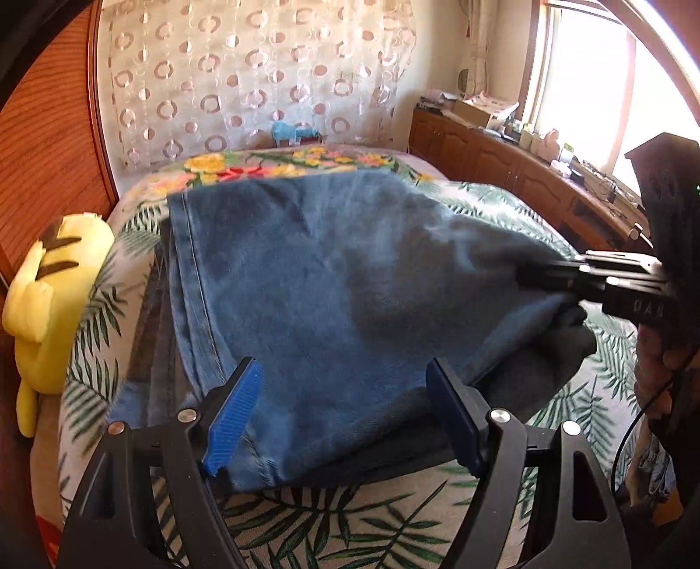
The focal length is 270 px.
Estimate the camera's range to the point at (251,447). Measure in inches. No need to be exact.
4 in
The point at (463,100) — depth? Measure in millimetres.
1381 mm
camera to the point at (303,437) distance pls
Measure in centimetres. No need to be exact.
12 cm
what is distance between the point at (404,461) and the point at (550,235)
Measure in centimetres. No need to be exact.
43 cm
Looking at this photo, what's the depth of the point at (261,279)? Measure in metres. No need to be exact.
0.17 m
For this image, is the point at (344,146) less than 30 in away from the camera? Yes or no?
No
